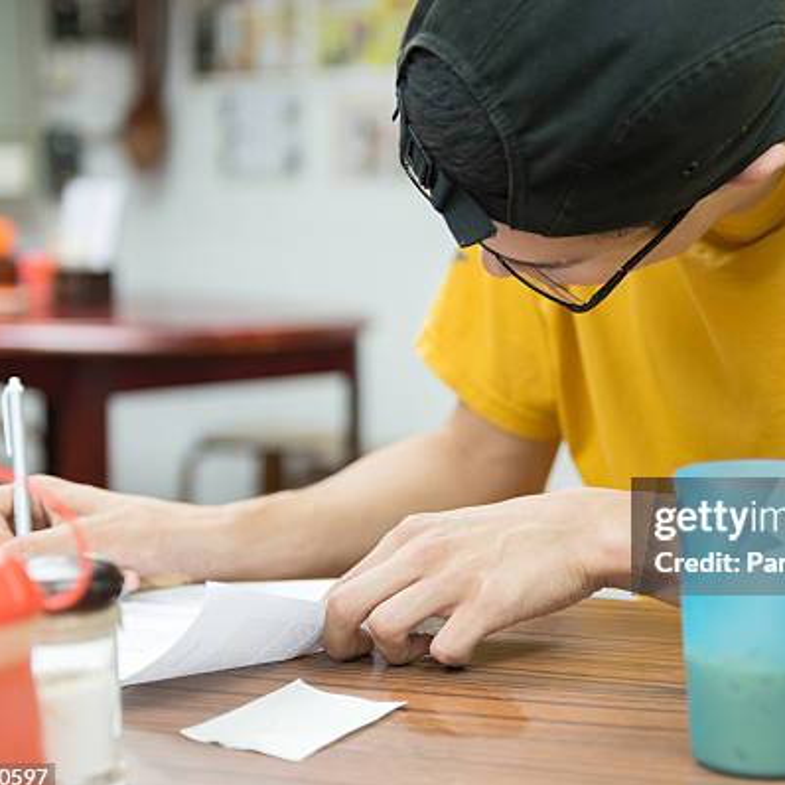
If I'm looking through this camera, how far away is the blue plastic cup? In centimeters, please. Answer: 103 cm
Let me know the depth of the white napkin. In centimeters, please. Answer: 114 cm
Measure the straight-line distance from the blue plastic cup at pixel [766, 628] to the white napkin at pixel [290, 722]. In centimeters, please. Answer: 26 cm
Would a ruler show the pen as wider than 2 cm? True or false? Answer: false
